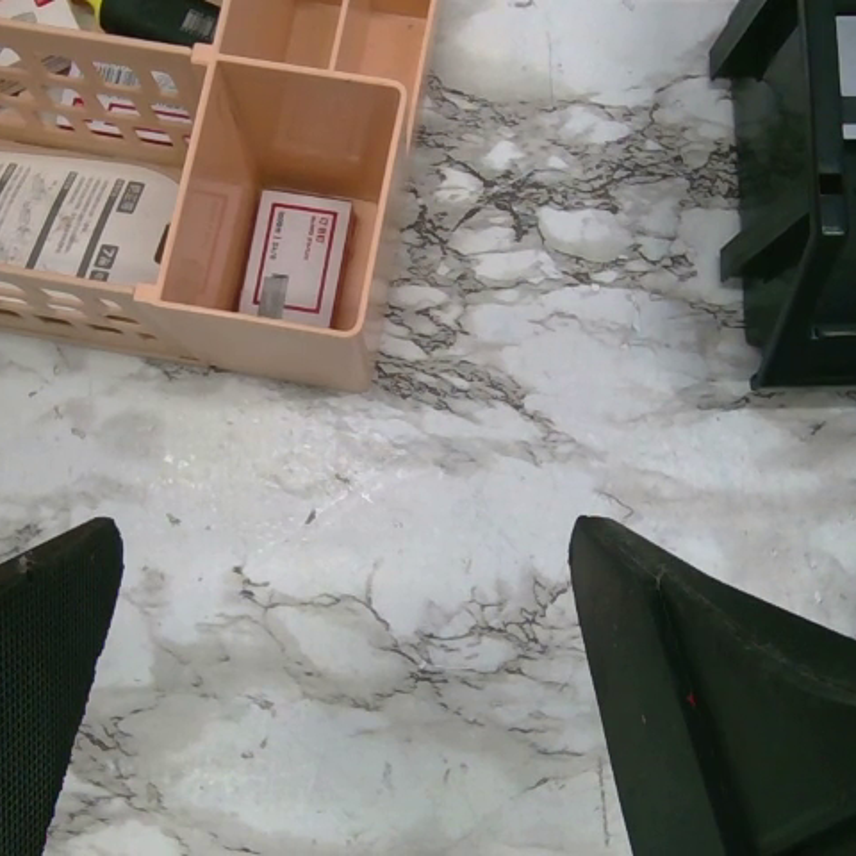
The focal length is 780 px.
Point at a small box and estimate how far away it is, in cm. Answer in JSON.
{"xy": [300, 257], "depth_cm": 30.8}
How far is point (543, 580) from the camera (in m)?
0.30
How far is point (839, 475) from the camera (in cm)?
30.8
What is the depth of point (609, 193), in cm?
32.6
